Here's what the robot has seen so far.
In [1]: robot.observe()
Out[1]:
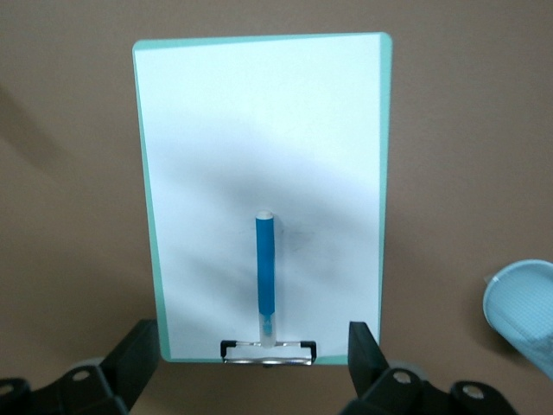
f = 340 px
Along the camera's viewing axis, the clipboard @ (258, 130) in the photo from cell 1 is 0.30 m out.
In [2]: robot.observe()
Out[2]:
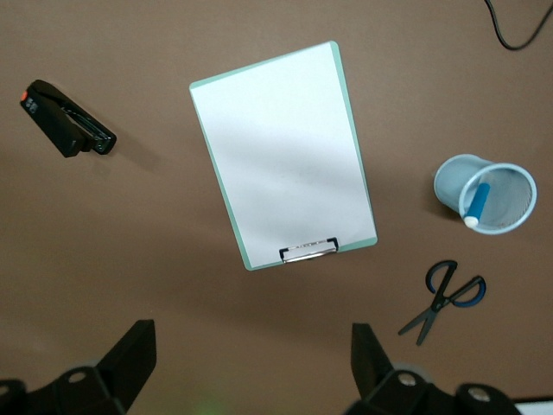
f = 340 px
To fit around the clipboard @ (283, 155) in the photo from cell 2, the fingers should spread 0.22 m.
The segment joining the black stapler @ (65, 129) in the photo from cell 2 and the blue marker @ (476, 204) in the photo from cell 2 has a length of 0.55 m.
